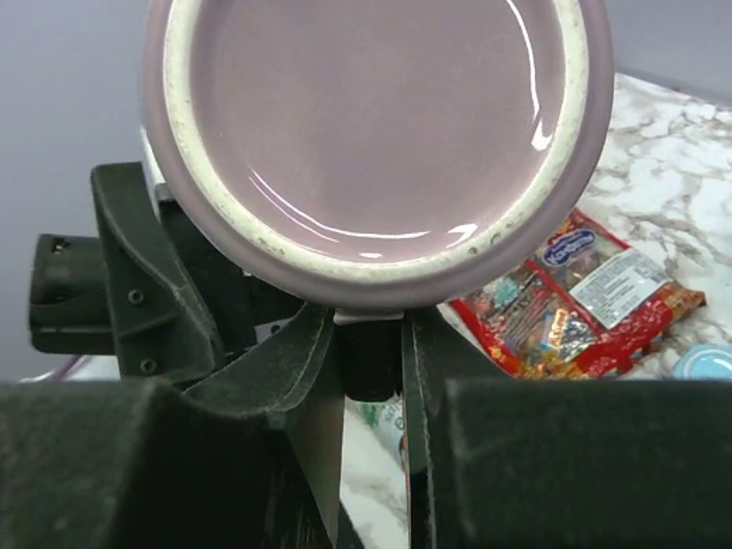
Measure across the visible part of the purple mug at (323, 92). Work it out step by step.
True size: about 8.1 cm
Edge pixels: (142, 92), (611, 92)
Size in the image = 611 - 142 = 469 px
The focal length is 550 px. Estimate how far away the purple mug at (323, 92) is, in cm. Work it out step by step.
Depth = focal length * true size / size in the image = 550 * 8.1 / 469 = 9.5 cm
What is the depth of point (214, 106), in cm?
9.6
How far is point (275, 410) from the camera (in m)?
0.06
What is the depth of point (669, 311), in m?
0.57
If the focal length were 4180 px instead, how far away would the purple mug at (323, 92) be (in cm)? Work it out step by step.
Depth = focal length * true size / size in the image = 4180 * 8.1 / 469 = 72.2 cm
